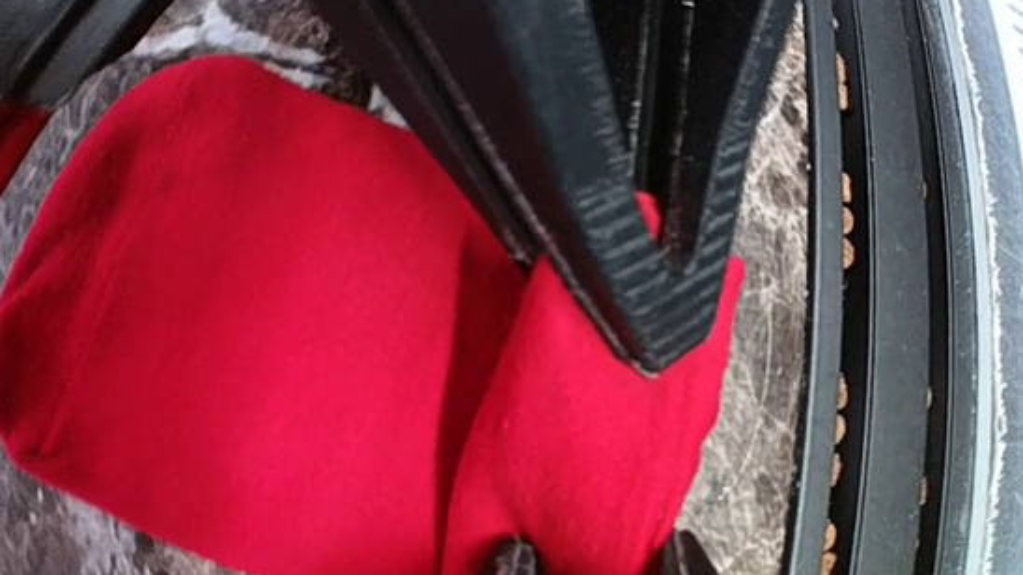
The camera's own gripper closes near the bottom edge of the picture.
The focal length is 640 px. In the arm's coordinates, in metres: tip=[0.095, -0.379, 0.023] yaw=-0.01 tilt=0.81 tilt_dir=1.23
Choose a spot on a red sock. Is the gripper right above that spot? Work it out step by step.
Red sock: at (275, 350)
Going straight down, the gripper lands at: (595, 554)
Gap right in the image ≈ -0.051 m
Gap up in the image ≈ 0.031 m
Image right, in the arm's axes = (cos(yaw), sin(yaw)) = (cos(-0.01), sin(-0.01)) = (1.000, -0.010)
Image up, in the arm's axes = (-sin(yaw), cos(yaw)) = (0.010, 1.000)
Move = gap right * image right + gap up * image up = -0.051 * (1.000, -0.010) + 0.031 * (0.010, 1.000) = (-0.051, 0.032) m
Target = tip + move = (0.095, -0.379) + (-0.051, 0.032) = (0.044, -0.347) m
Distance to move = sqrt((-0.051)^2 + 0.032^2) = 0.060 m
Lined up (within 0.02 m)? 0.060 >= 0.02, so no
